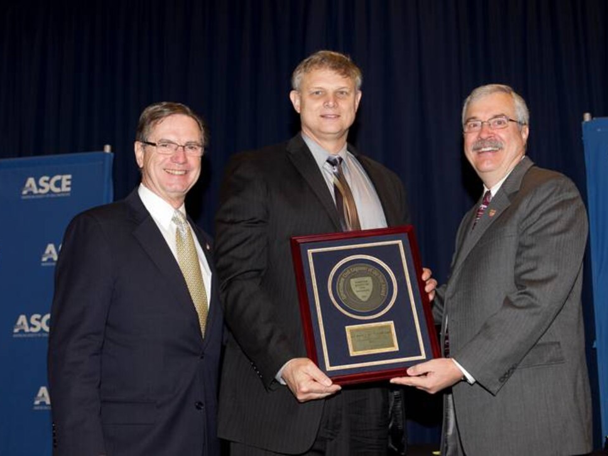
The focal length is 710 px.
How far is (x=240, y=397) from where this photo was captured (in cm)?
292

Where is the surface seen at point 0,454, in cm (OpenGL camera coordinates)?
(-227, -169, -535)

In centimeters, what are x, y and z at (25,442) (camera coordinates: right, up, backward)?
(-208, -160, -533)

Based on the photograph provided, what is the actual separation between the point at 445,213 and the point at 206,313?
3.18m

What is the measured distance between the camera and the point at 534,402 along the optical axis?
9.04 ft

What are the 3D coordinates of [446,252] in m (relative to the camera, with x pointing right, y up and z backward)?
(1.15, -0.19, -5.69)

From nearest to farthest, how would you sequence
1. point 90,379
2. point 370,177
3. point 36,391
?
point 90,379 < point 370,177 < point 36,391

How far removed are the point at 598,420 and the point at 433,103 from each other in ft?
9.19

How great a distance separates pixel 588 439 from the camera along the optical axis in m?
2.80

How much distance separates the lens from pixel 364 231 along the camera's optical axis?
289cm

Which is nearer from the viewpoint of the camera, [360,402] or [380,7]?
[360,402]

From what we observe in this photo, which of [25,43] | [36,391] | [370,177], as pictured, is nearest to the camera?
[370,177]

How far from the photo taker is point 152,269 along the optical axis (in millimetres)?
2864

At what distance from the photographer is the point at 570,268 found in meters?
2.83

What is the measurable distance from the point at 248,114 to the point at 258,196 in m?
3.29

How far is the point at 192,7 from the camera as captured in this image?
6366mm

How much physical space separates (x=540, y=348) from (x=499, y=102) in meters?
1.14

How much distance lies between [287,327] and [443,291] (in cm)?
92

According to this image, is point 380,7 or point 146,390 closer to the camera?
point 146,390

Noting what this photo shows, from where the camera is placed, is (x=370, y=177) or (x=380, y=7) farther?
(x=380, y=7)

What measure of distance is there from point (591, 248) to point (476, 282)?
7.29 ft

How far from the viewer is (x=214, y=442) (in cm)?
297

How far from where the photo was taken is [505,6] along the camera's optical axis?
588 cm
